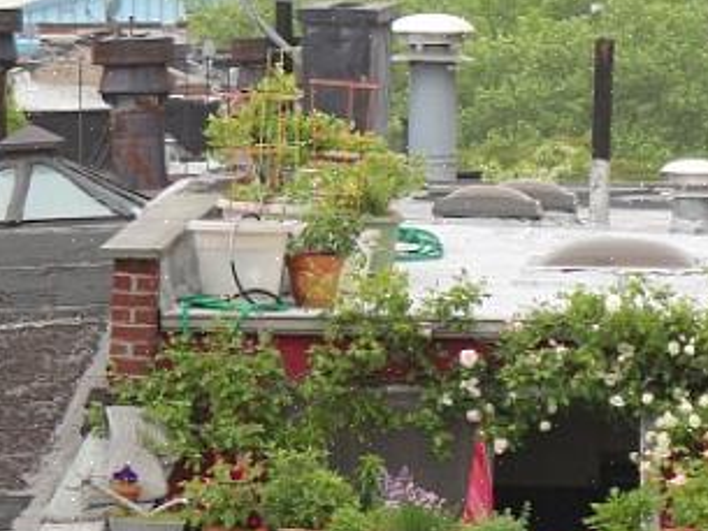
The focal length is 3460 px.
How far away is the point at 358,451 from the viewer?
20552 mm

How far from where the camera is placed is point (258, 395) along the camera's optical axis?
19.9m

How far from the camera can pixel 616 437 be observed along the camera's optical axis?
77.1 ft

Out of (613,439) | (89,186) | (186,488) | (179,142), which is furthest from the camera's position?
(179,142)

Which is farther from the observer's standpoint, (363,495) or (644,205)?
(644,205)

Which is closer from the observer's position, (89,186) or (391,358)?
(391,358)

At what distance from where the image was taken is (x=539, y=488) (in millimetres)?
24190

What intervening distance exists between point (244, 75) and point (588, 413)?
2220 cm

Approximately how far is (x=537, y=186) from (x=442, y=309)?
30.8 feet

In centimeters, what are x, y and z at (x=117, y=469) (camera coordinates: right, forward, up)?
(-133, 1969, -115)

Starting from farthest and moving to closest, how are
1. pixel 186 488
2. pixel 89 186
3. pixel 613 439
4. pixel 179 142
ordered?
pixel 179 142, pixel 89 186, pixel 613 439, pixel 186 488

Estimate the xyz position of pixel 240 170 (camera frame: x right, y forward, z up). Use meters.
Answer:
(-0.77, 23.58, 0.65)

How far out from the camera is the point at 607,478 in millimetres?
24190

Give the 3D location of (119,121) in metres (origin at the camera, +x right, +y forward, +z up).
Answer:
(-2.66, 39.51, 1.64)

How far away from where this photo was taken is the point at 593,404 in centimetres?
1997

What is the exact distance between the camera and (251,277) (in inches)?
815

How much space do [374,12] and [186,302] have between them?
14.2m

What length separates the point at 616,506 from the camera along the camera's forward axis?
18743 millimetres

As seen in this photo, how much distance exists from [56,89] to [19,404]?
58.1 m

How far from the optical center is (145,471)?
19.6 metres

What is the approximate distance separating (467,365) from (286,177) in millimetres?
3244

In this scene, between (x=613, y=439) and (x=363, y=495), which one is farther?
(x=613, y=439)

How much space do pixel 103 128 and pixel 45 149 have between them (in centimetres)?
2909
